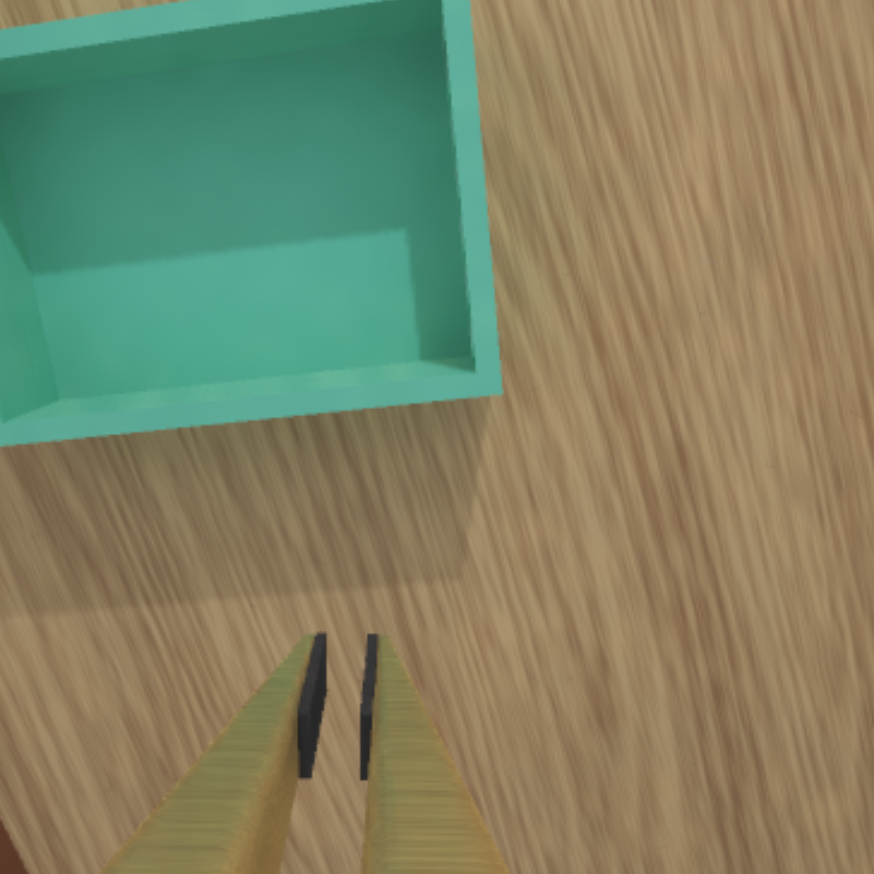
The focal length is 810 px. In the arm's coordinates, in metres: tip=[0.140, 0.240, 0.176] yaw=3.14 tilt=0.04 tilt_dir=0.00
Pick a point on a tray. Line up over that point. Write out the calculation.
Tray: pixel (212, 207)
Where the gripper would land: (386, 491)
Offset right in the picture ≈ -0.050 m
Offset up in the picture ≈ 0.084 m
Picture right, in the arm's axes = (cos(yaw), sin(yaw)) = (cos(3.14), sin(3.14)) = (-1.000, 0.002)
Picture up, in the arm's axes = (-sin(yaw), cos(yaw)) = (-0.002, -1.000)
Move = offset right × picture right + offset up × picture up = -0.050 × (-1.000, 0.002) + 0.084 × (-0.002, -1.000) = (0.050, -0.084) m
New position = tip + move = (0.140, 0.240) + (0.050, -0.084) = (0.190, 0.156) m
Length of the move = √(0.050² + (-0.084)²) = 0.098 m
Lined up to begin with (within 0.02 m)? 0.098 ≥ 0.02, so no
